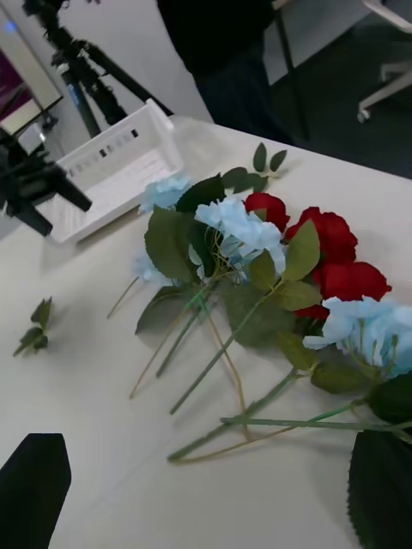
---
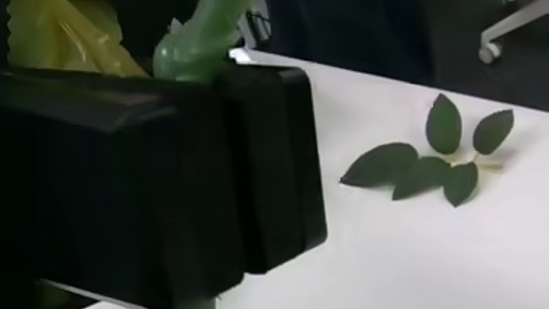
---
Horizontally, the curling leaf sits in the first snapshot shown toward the right.
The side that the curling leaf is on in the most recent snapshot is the right.
